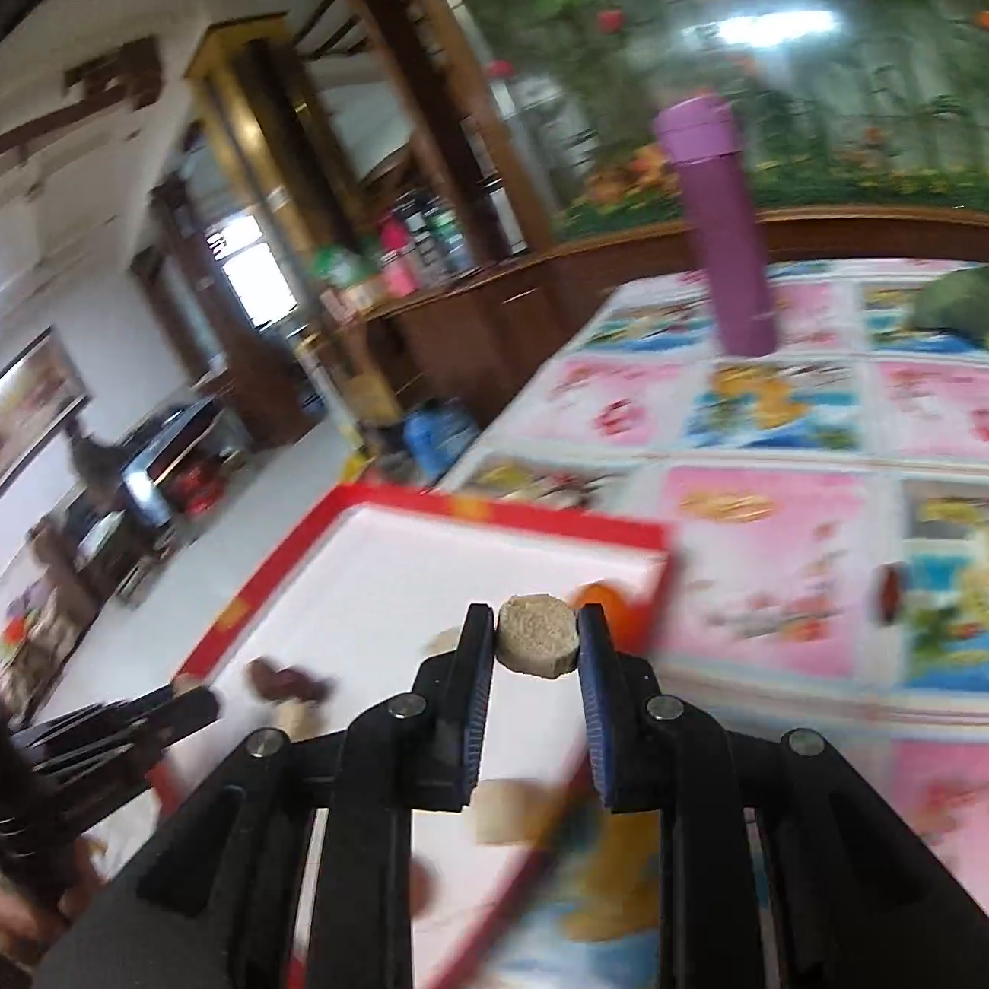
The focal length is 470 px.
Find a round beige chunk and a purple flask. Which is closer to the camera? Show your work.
Round beige chunk: pixel (539, 640), depth ≈ 11.8 cm
Purple flask: pixel (699, 135), depth ≈ 24.8 cm
Compare the depths: 11.8 < 24.8
Answer: round beige chunk
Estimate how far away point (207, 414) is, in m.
2.95
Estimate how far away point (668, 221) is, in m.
1.09
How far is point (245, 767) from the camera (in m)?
0.06
